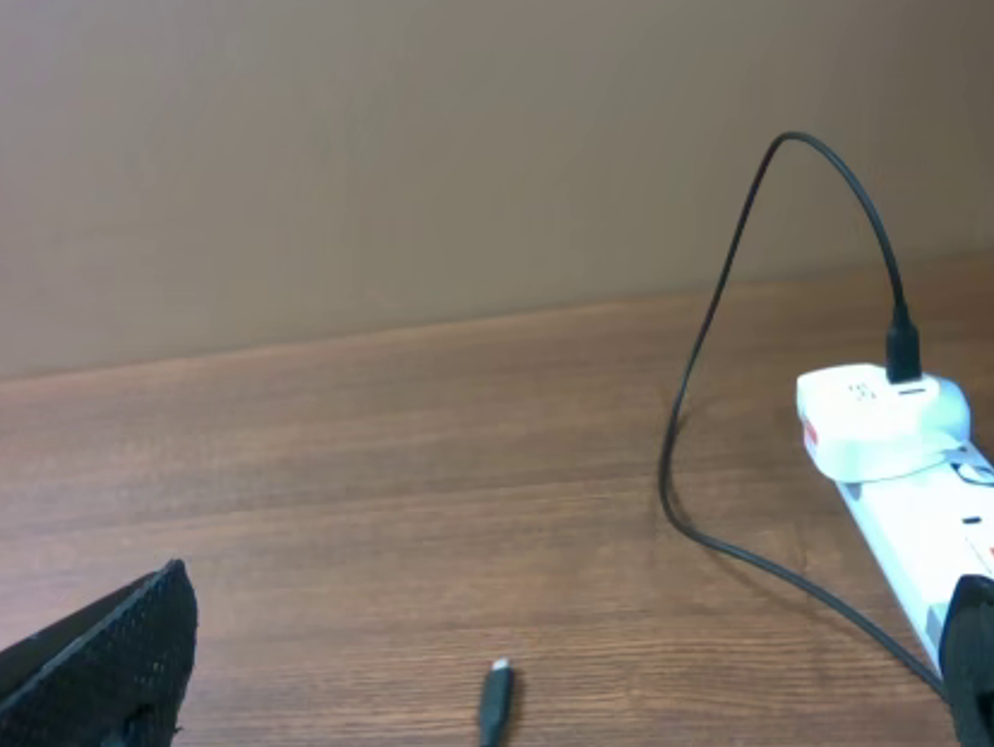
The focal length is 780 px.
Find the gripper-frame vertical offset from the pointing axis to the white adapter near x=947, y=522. It's 0.13 meters down.
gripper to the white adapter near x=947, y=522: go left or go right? Right, no doubt.
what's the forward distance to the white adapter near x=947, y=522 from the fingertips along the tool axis Around 0.18 meters to go.
